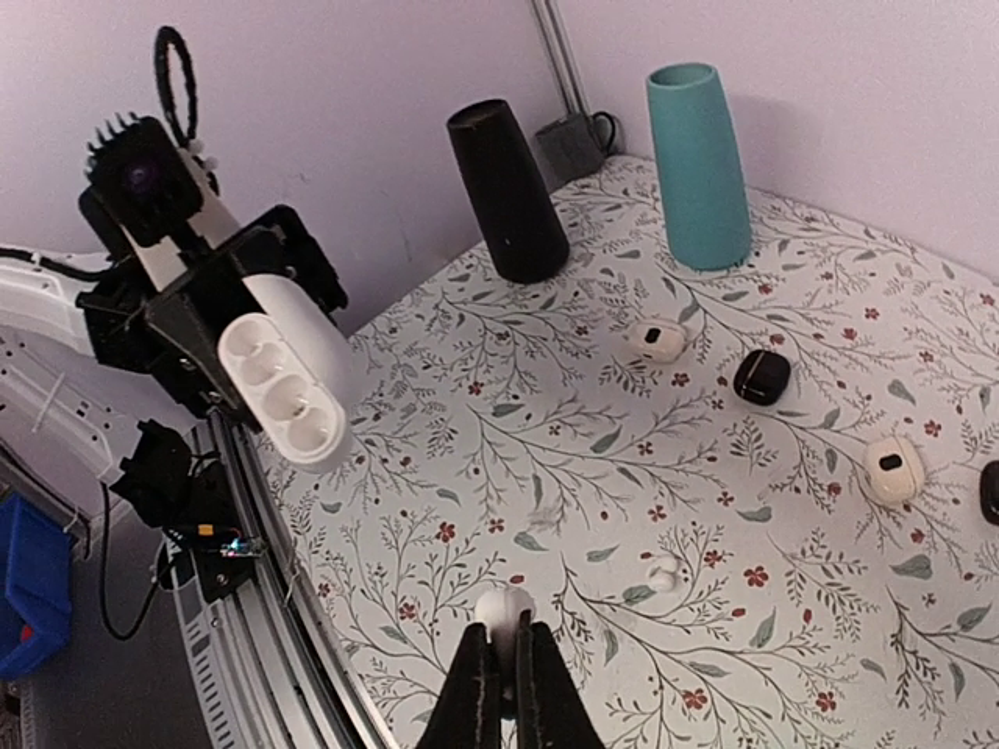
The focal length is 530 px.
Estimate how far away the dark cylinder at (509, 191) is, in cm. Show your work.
Actual span: about 8.5 cm
Opposite edges: (473, 206), (543, 179)
Apparent span = sqrt((543 - 473)^2 + (206 - 179)^2) = 75 px
Depth = focal length * actual span / apparent span = 530 * 8.5 / 75 = 60.1 cm
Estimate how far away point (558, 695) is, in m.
0.067
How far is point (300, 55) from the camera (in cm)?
55.3
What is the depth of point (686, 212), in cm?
50.7
